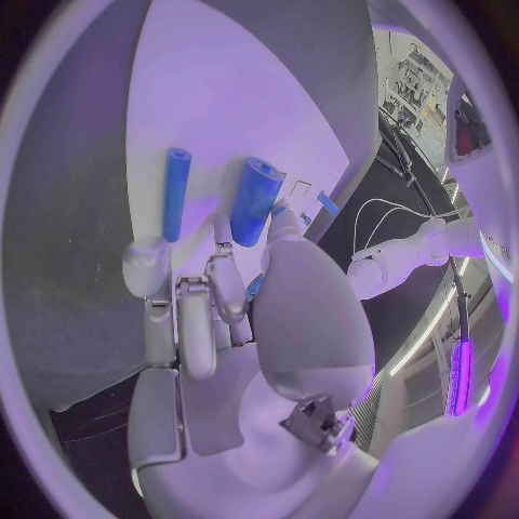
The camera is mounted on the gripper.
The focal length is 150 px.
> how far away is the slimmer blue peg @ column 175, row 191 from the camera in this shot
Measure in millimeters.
approx. 73 mm
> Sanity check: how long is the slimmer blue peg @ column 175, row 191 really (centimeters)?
approx. 5 cm
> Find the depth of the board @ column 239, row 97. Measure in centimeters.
approx. 7 cm
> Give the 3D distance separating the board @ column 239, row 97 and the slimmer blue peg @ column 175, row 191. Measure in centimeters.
approx. 6 cm
